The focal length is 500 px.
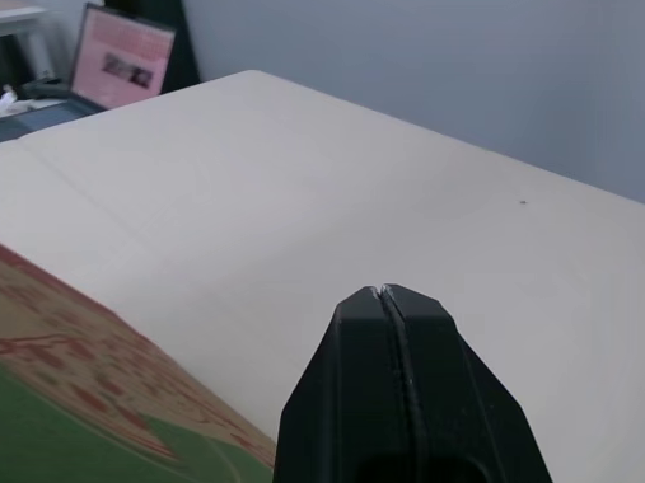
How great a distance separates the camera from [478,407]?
6.3 centimetres

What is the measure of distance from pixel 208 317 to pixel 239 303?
28 mm

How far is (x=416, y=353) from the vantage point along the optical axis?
6.9 centimetres

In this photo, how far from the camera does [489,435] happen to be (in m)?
0.060

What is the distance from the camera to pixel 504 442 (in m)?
0.060

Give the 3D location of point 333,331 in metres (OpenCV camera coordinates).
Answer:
(0.002, 0.013, 0.073)

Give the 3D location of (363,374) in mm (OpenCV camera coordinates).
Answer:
(5, 18, 65)

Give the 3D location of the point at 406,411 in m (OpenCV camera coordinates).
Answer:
(0.011, 0.021, 0.061)

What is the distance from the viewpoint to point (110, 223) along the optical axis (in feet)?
1.693

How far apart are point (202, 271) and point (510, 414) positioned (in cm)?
40.5

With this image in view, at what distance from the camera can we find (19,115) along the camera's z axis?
1143 millimetres

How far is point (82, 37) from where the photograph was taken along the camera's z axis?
1200 mm

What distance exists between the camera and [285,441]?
0.208ft

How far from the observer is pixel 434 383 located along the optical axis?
65 mm
